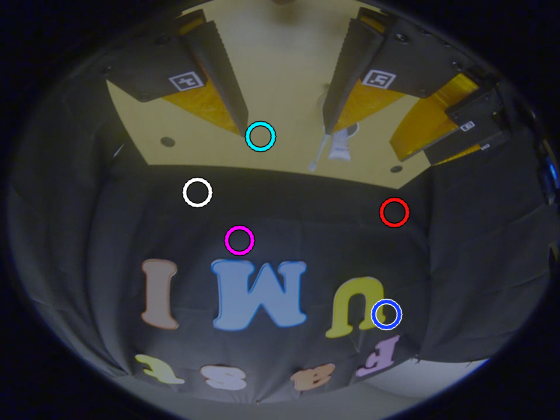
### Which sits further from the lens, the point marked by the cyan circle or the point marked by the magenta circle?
The point marked by the magenta circle

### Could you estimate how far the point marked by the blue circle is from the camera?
699 millimeters

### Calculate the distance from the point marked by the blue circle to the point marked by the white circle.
1123 millimeters

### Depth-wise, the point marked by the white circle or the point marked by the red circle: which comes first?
The point marked by the white circle

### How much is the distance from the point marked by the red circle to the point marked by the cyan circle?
808 millimeters

